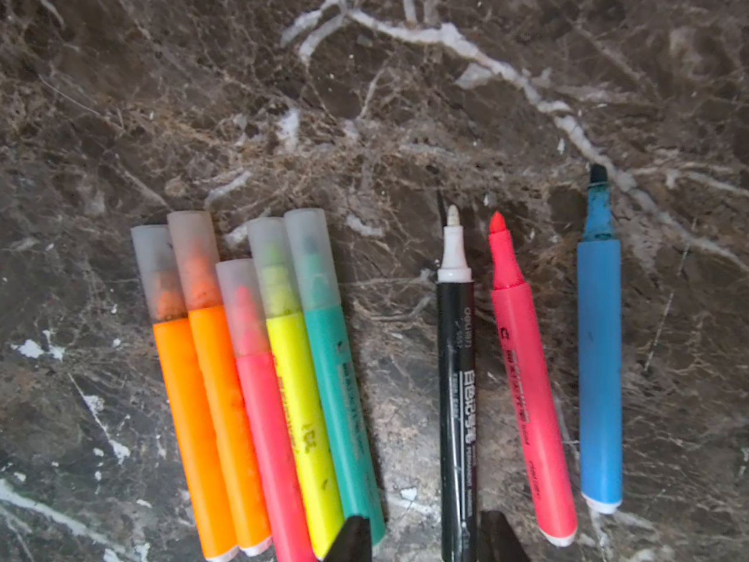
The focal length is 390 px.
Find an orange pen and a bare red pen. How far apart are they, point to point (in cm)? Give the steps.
Orange pen: pixel (189, 224), depth ~ 15.2 cm
Bare red pen: pixel (517, 322), depth ~ 14.5 cm
Gap across the image ~ 13.0 cm
Depth gap = 15.2 - 14.5 = 0.7 cm
Total distance = sqrt(gap across the image**2 + depth gap**2) = sqrt(13.0**2 + 0.7**2) = 13.0 cm
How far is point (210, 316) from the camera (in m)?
0.154
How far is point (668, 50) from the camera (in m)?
0.145
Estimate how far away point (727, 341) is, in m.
0.154
